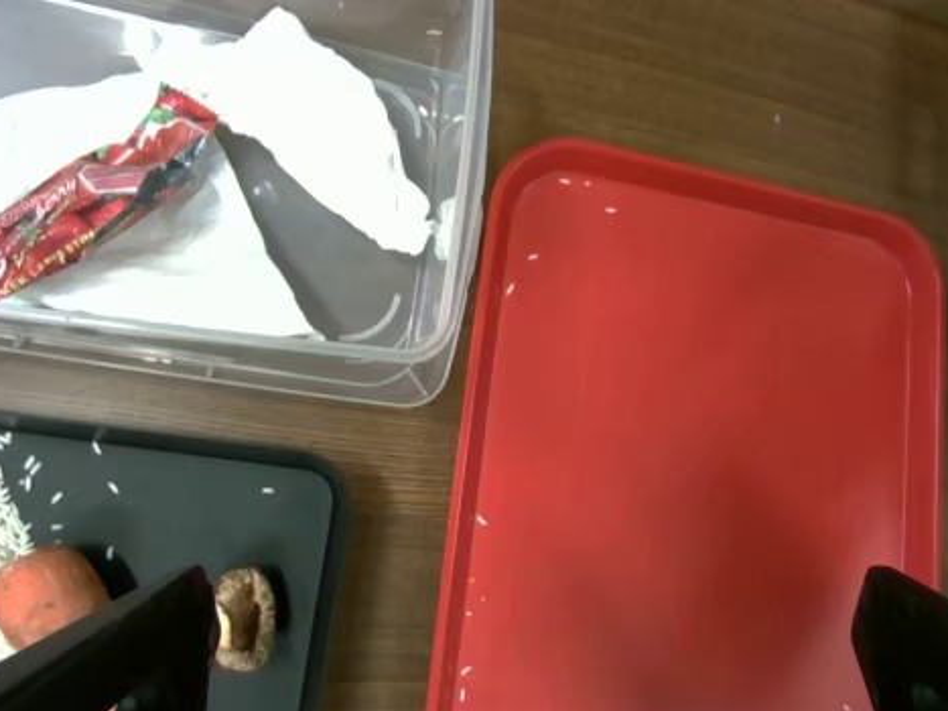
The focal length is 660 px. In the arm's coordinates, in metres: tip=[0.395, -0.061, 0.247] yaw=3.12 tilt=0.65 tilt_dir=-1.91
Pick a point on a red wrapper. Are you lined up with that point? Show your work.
Red wrapper: pixel (1, 250)
Spot straight below the gripper: (421, 507)
Gap right in the image: about -0.183 m
Gap up in the image: about 0.107 m
Image right, in the arm's axes = (cos(yaw), sin(yaw)) = (cos(3.12), sin(3.12)) = (-1.000, 0.022)
Image up, in the arm's axes = (-sin(yaw), cos(yaw)) = (-0.022, -1.000)
Move = gap right * image right + gap up * image up = -0.183 * (-1.000, 0.022) + 0.107 * (-0.022, -1.000) = (0.181, -0.111) m
Target = tip + move = (0.395, -0.061) + (0.181, -0.111) = (0.576, -0.172) m
Length of the move = sqrt(0.181^2 + (-0.111)^2) = 0.212 m
Lined up (within 0.02 m)? 0.212 >= 0.02, so no
